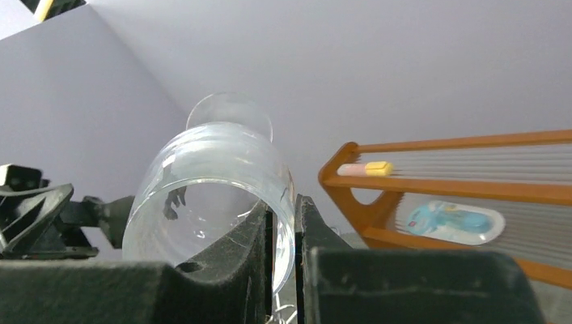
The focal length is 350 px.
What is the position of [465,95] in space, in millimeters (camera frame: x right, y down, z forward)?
(312, -116, 593)

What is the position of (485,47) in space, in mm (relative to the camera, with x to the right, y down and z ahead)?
(312, -179, 532)

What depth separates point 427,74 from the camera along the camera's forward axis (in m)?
0.61

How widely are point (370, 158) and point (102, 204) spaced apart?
1.356 feet

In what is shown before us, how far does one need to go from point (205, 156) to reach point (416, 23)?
0.54 meters

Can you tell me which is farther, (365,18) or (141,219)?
(365,18)

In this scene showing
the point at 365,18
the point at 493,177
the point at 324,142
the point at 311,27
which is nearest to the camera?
the point at 493,177

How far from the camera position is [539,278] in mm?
386

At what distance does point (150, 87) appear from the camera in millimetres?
967

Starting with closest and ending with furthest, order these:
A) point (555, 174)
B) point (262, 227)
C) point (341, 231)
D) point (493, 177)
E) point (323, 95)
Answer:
point (262, 227)
point (555, 174)
point (493, 177)
point (323, 95)
point (341, 231)

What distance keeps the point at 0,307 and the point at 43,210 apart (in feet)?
1.30

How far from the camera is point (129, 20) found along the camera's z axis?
2.889ft

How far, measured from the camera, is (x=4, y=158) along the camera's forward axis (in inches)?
28.39

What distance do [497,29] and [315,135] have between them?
422 mm

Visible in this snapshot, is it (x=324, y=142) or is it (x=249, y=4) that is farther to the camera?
(x=324, y=142)

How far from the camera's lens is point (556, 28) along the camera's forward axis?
0.47 metres

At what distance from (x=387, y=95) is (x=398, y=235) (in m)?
0.27

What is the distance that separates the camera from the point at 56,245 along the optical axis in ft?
1.27

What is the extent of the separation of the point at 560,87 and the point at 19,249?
726 mm

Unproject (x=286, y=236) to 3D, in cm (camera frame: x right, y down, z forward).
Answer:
(0.0, 2.8, 13.2)

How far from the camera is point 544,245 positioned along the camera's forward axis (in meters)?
0.42

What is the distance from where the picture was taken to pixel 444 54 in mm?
570

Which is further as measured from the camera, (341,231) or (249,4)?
(341,231)
